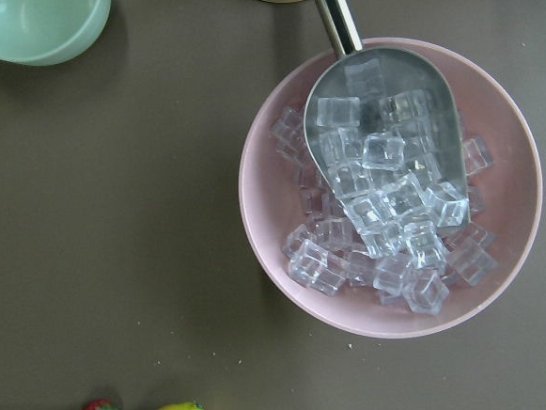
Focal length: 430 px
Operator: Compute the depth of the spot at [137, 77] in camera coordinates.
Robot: 40.5cm
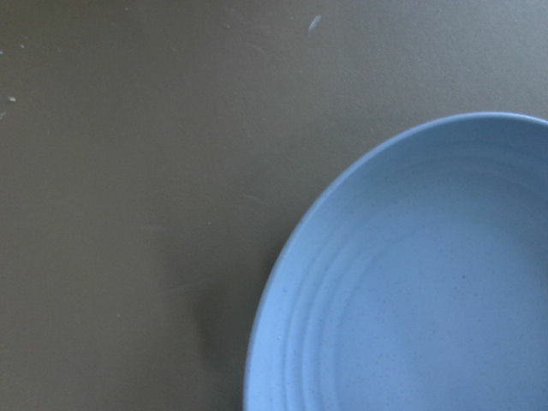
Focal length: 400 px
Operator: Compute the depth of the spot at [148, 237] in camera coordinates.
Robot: 16.8cm
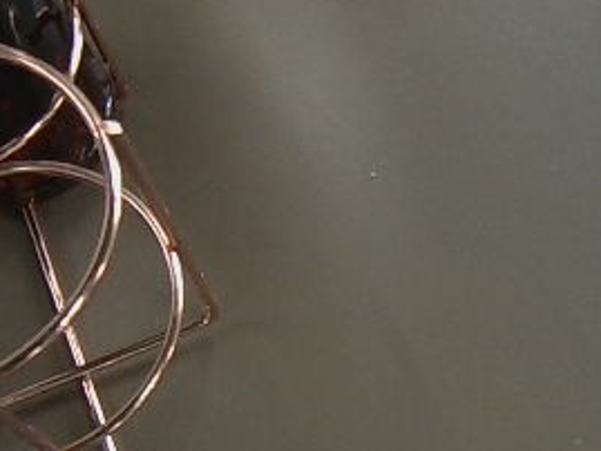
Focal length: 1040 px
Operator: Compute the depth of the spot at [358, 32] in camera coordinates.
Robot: 38.4cm
